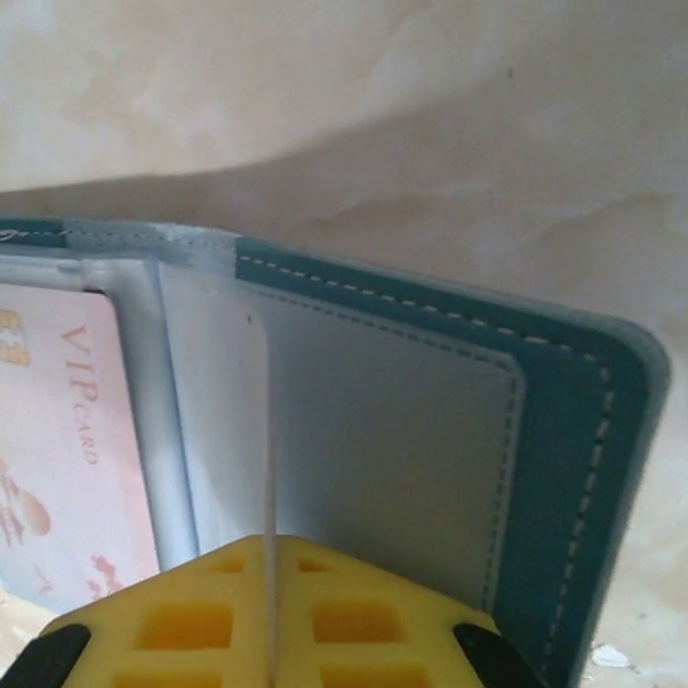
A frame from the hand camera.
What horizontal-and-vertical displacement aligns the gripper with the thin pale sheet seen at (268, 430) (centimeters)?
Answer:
0.1 left, then 1.6 up
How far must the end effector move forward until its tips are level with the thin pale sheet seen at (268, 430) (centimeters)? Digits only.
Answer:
1.5
